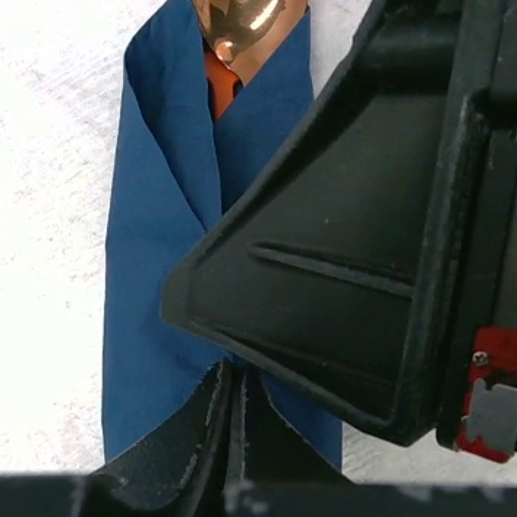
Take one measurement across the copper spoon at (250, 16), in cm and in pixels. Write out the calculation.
True size ≈ 3.6 cm
Edges: (198, 16), (302, 16)
Size in pixels = 302 - 198 = 104 px
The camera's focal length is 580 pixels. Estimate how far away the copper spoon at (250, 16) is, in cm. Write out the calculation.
Depth = focal length × true size / size in pixels = 580 × 3.6 / 104 = 20.1 cm
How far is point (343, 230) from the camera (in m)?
0.11
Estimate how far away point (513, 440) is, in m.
0.07
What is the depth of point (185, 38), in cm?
20.2
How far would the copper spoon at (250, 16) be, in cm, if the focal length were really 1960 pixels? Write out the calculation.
Depth = focal length × true size / size in pixels = 1960 × 3.6 / 104 = 67.8 cm
